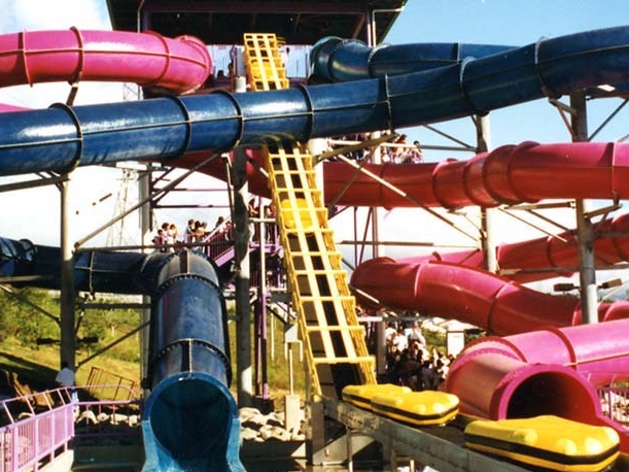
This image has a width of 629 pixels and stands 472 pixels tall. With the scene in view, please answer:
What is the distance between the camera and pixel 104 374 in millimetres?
28832

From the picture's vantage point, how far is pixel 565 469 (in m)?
6.75

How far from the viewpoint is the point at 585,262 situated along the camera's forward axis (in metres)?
15.6

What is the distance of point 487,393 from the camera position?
33.0 ft

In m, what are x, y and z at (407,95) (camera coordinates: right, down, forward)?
(1.50, -2.27, 16.40)

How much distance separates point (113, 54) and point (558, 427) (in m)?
11.4

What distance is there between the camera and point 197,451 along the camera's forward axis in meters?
13.1

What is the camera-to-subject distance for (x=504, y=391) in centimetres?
918

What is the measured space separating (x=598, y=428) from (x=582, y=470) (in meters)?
0.41

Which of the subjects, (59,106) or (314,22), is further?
(314,22)

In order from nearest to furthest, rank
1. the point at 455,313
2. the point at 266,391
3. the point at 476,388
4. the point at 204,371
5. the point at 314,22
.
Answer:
the point at 476,388, the point at 204,371, the point at 455,313, the point at 266,391, the point at 314,22

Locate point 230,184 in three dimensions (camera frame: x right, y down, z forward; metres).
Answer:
(-1.53, -0.93, 18.66)

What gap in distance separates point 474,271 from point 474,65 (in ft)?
12.1

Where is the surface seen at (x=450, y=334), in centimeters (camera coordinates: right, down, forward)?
(254, 183, 1904)

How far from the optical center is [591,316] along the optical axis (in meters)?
15.2

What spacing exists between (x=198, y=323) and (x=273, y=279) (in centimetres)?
1043

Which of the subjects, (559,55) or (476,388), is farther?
(559,55)

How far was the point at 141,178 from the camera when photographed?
22011 millimetres

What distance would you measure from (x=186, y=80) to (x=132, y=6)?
869 cm

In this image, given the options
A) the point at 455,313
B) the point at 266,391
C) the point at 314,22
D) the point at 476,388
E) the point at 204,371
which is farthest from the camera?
the point at 314,22

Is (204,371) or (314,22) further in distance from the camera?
(314,22)

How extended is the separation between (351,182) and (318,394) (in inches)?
234

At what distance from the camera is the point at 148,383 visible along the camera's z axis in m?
14.2
